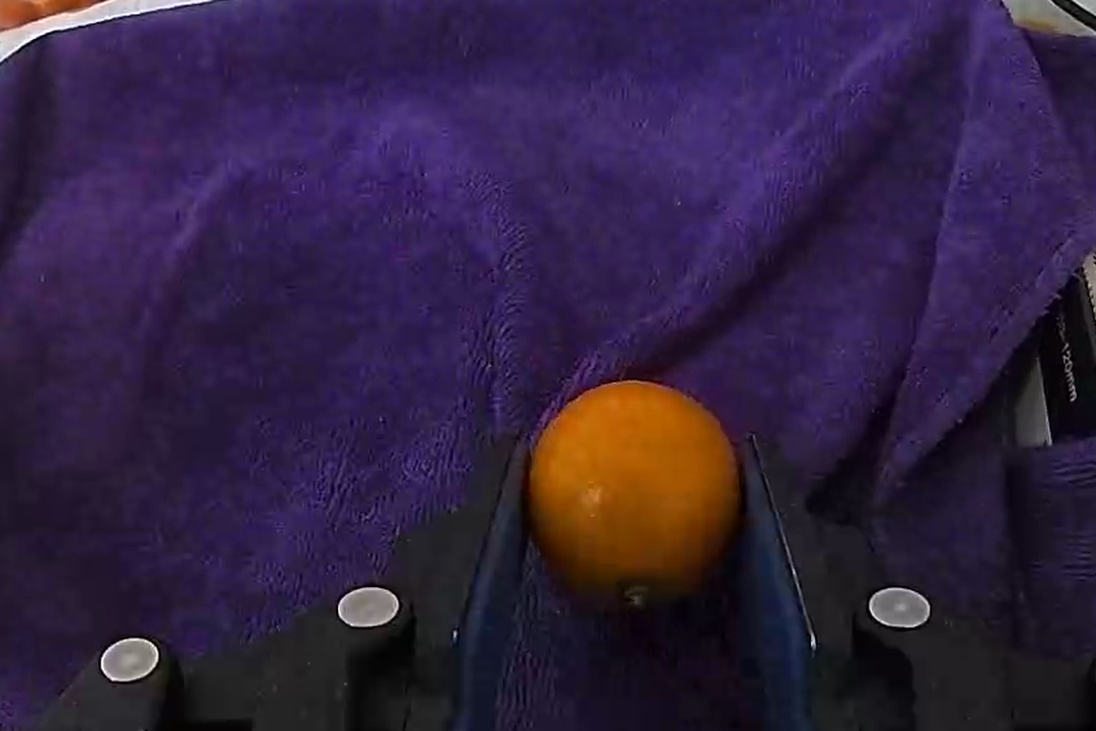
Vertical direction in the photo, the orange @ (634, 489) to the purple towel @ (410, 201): up.
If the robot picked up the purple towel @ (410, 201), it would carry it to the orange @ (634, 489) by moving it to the right in the frame.
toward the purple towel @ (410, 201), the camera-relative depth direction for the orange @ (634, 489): farther
